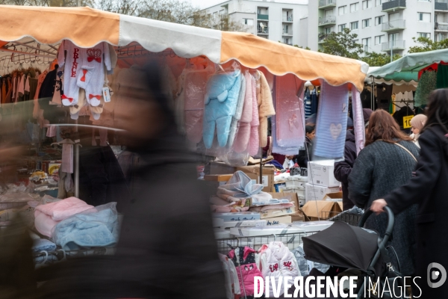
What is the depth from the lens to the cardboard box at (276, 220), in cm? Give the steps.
Edges: (264, 219), (291, 216)
True size across the view: about 28.8 cm
Size in the image = sqrt((291 - 264)^2 + (219 - 216)^2) = 27 px
Focal length: about 520 px
Depth = focal length * true size / size in the image = 520 * 28.8 / 27 = 554.7 cm
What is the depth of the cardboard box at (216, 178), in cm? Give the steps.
Edges: (203, 177), (231, 176)
True size across the view: about 35.5 cm
Size in the image = sqrt((231 - 203)^2 + (177 - 176)^2) = 28 px
Depth = focal length * true size / size in the image = 520 * 35.5 / 28 = 659.3 cm
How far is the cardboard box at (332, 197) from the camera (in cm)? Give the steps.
Edges: (322, 199), (342, 196)
True size across the view: about 28.4 cm
Size in the image = sqrt((342 - 322)^2 + (199 - 196)^2) = 20 px
Depth = focal length * true size / size in the image = 520 * 28.4 / 20 = 738.4 cm
